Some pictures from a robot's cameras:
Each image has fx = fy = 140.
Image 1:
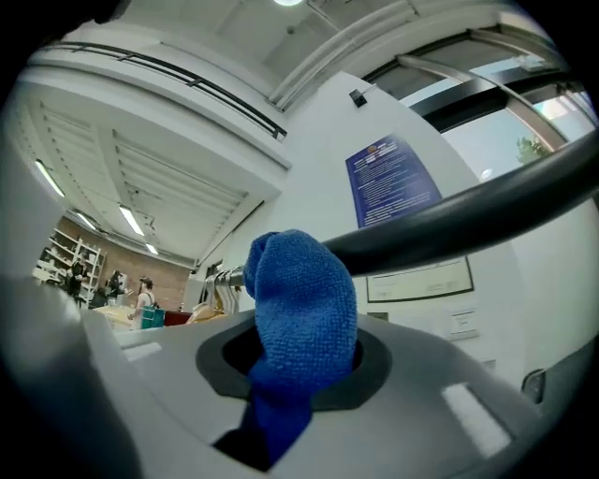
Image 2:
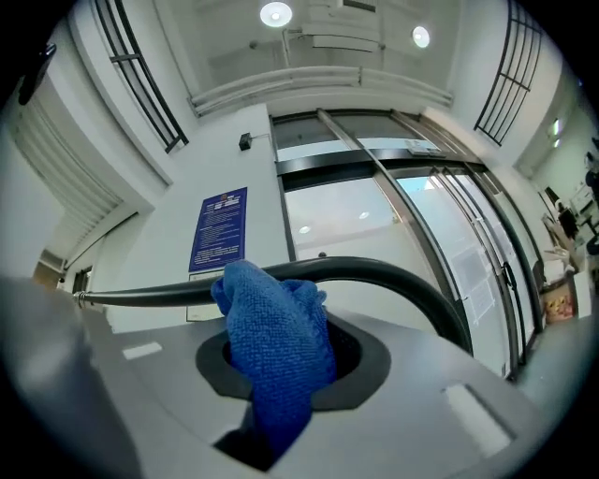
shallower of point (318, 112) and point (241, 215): Point (241, 215).
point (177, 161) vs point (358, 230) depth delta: 24.4 centimeters.
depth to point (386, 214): 101.0 centimeters.
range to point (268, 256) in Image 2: 55.3 centimeters.
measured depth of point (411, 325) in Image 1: 27.6 centimeters.
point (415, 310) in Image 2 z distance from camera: 64.5 centimeters.
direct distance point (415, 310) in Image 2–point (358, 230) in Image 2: 64.3 centimeters.
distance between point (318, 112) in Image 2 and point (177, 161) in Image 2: 240.9 centimeters.
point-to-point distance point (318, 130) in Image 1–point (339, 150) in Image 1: 52.9 centimeters.
